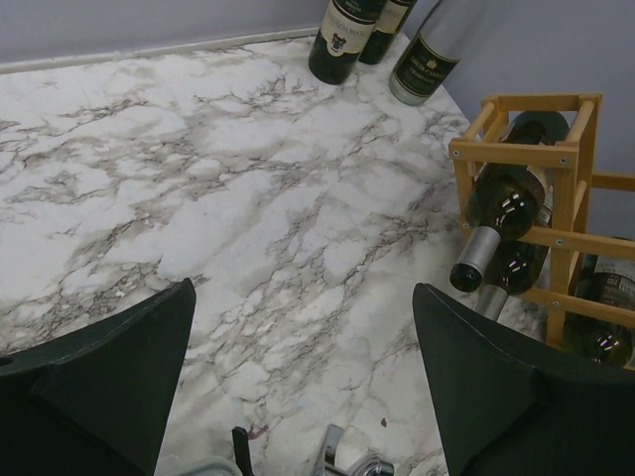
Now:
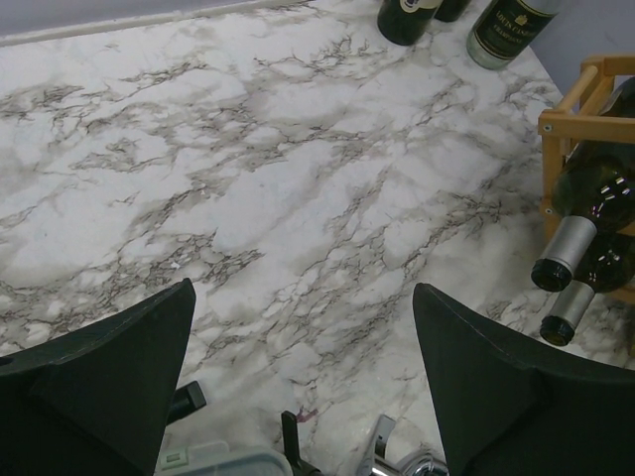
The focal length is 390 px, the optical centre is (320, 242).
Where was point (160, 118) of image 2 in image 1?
[101, 152]
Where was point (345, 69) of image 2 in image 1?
[281, 106]
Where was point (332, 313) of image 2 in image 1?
[278, 331]
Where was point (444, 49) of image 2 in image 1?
[370, 87]
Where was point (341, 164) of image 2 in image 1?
[281, 191]
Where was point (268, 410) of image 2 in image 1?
[219, 430]
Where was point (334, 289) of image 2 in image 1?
[279, 308]
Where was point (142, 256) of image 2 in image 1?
[85, 286]
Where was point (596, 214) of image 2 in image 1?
[499, 224]
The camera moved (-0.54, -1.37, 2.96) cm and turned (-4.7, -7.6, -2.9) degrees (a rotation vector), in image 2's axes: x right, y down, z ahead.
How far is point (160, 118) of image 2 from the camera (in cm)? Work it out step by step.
In image 1: (101, 152)
Lens distortion: small
Without the rotation = (101, 152) rotated by (4.7, 7.6, 2.9) degrees = (166, 115)
Shift in x = 166 − 160 = 6 px, too small to triangulate
Depth by eye ≈ 44.5 cm
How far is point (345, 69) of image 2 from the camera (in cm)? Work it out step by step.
In image 1: (281, 106)
Lens distortion: small
Without the rotation = (281, 106) rotated by (4.7, 7.6, 2.9) degrees = (340, 69)
Shift in x = 340 − 345 = -5 px, too small to triangulate
Depth by eye ≈ 53.3 cm
